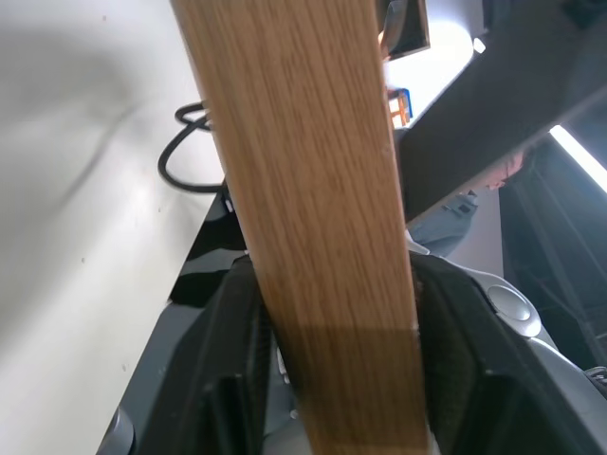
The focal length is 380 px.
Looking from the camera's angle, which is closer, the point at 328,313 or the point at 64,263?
the point at 328,313

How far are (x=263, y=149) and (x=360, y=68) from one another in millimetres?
22

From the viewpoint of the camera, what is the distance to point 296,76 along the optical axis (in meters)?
0.07

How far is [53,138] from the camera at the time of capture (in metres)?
0.21

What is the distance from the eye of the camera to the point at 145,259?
0.899 feet

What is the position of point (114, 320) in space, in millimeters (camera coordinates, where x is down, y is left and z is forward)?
(56, 116, 227)

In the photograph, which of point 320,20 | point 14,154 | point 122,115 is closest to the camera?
point 320,20

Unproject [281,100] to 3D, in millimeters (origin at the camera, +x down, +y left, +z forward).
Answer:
(-23, 4, 66)

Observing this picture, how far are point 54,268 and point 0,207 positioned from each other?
0.04 meters

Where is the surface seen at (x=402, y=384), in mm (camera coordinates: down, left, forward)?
(31, -20, 75)

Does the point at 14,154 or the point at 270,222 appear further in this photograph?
the point at 14,154

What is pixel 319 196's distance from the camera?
2.67 inches

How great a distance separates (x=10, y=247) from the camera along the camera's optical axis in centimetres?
17.2

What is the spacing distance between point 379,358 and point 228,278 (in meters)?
0.04

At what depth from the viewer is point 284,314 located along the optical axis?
0.240ft

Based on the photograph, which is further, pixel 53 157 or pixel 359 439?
pixel 53 157

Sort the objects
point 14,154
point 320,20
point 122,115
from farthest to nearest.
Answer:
point 122,115 → point 14,154 → point 320,20

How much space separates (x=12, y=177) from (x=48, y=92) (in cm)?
6.7

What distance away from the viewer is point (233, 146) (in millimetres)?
69

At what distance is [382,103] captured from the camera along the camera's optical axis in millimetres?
64

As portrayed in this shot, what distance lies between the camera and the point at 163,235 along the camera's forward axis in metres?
0.31

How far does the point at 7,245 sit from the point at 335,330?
0.17 m

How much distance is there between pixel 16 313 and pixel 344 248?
173 millimetres
